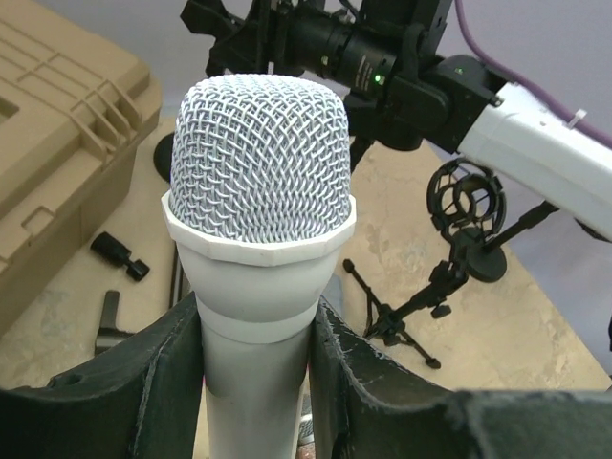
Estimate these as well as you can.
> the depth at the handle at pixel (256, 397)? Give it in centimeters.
12
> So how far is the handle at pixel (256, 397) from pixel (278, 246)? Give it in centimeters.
6
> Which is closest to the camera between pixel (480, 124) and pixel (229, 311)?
pixel (229, 311)
